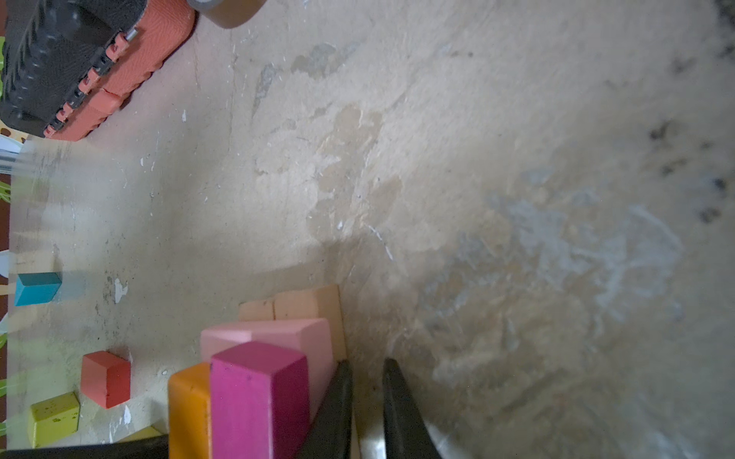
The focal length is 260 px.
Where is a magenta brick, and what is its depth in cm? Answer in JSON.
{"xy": [258, 376], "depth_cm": 6.9}
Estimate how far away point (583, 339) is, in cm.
7.1
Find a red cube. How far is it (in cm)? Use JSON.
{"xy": [105, 370], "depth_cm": 20.3}
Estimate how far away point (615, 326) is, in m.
0.068
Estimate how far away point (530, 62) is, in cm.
8.0
